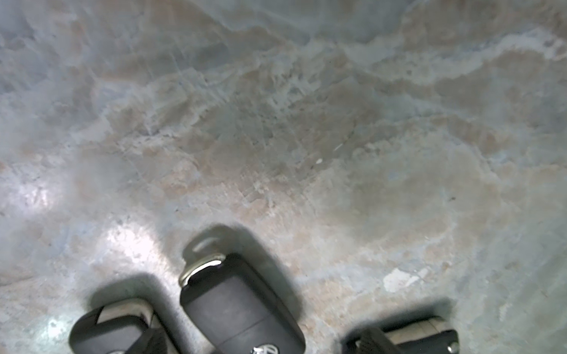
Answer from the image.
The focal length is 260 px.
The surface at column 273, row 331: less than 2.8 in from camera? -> No
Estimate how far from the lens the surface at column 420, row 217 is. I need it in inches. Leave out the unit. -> 5.0
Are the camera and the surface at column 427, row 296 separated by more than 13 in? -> No
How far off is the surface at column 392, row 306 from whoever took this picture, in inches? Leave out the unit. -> 5.7
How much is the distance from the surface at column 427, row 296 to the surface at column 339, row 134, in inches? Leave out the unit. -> 4.2
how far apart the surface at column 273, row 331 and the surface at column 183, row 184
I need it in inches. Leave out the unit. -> 2.8
